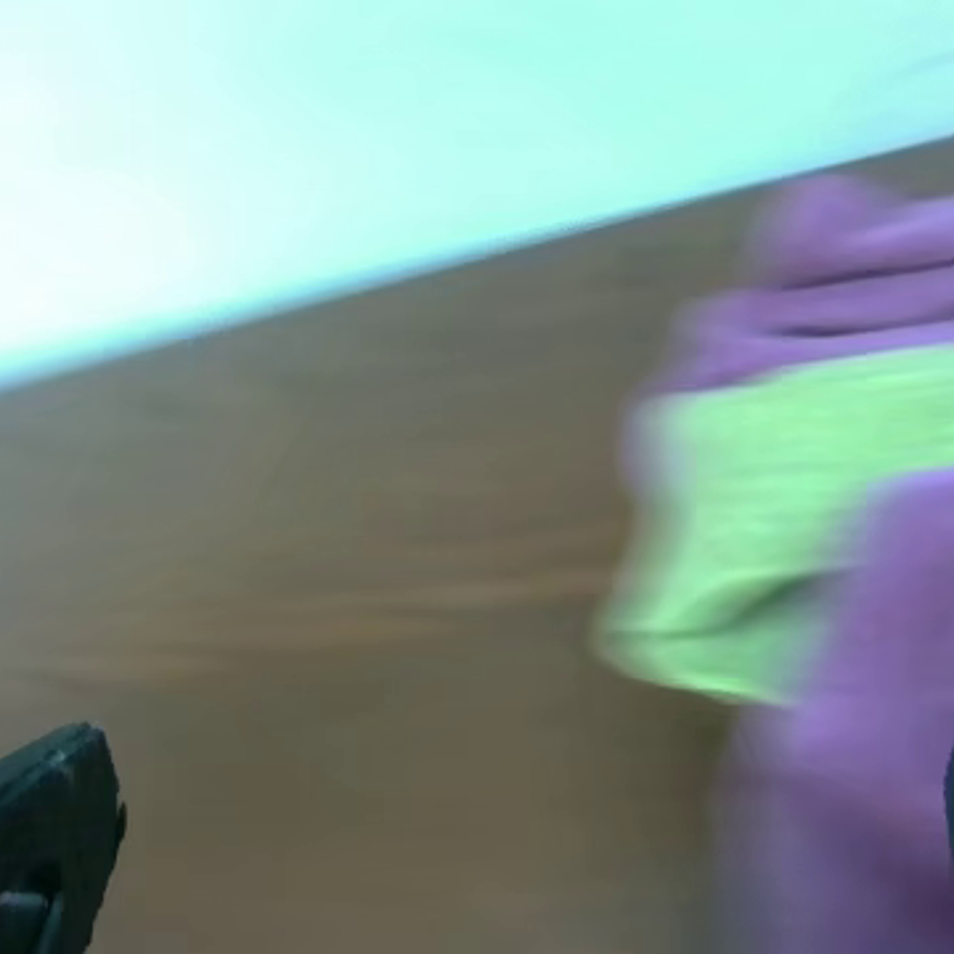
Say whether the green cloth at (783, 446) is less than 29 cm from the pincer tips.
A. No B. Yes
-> B. Yes
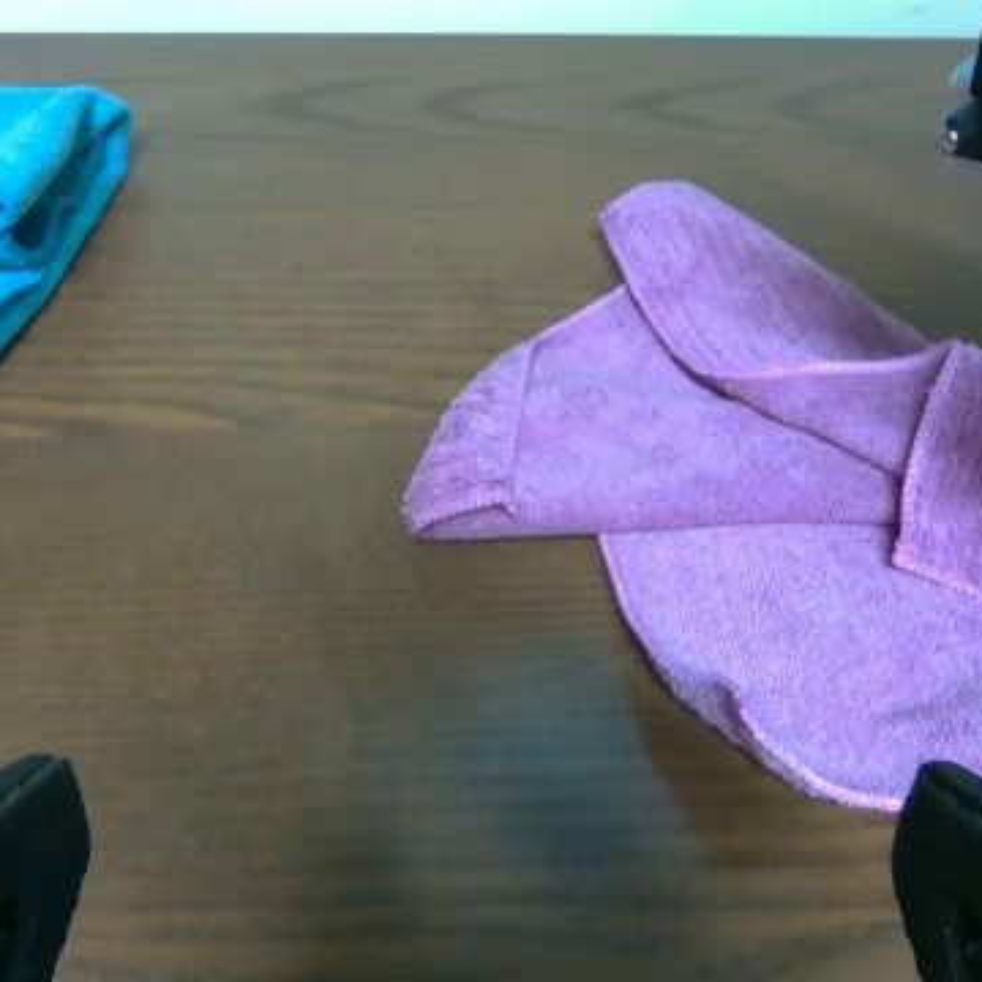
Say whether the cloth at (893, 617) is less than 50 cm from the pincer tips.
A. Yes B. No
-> A. Yes
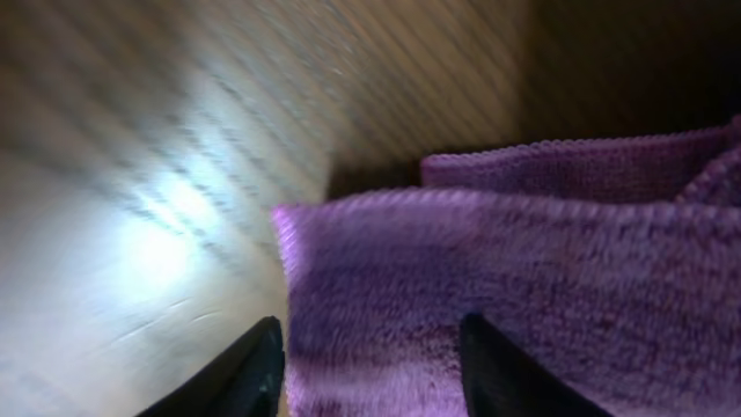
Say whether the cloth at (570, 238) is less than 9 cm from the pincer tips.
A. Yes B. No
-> A. Yes
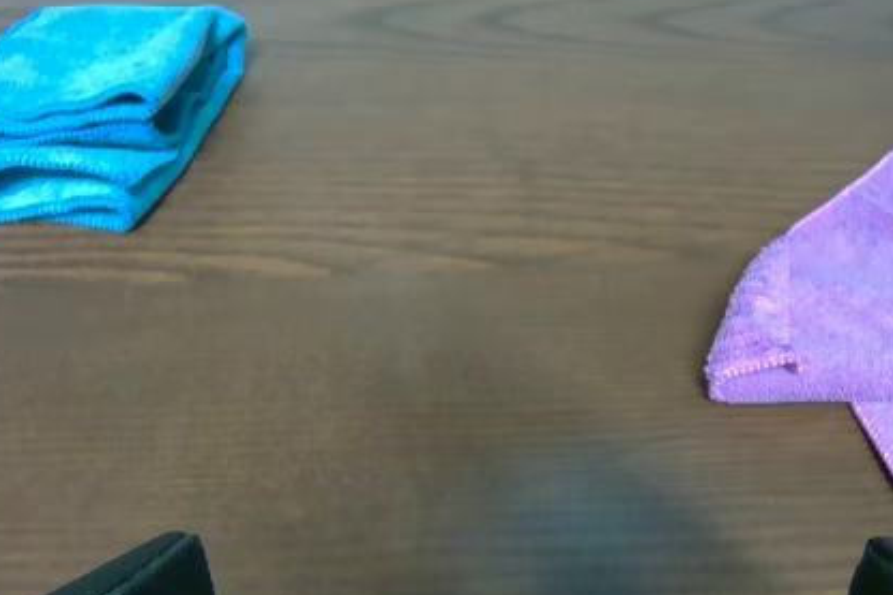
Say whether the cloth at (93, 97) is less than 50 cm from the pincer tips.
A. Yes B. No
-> A. Yes
